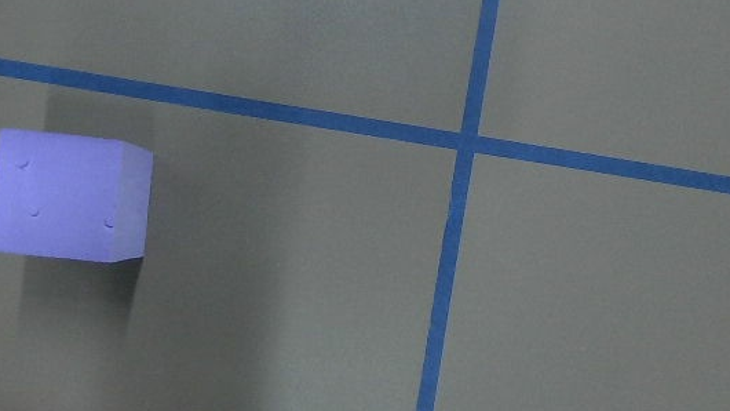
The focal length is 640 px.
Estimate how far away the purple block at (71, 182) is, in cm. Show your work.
Actual size ≈ 6.0 cm
Endpoints: (64, 257), (76, 135)
Size in the image = √((76 − 64)² + (257 − 135)²) = 123 px
Distance from the camera = focal length × actual size / size in the image = 640 × 6.0 / 123 = 31.2 cm
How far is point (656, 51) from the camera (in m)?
0.375
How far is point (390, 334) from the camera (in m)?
0.370
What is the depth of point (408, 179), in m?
0.372
